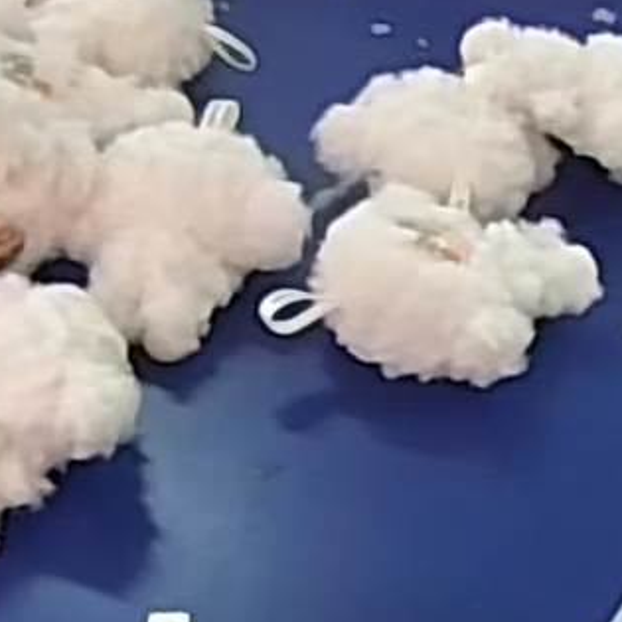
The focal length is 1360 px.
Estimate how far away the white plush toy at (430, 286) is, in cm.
66.2
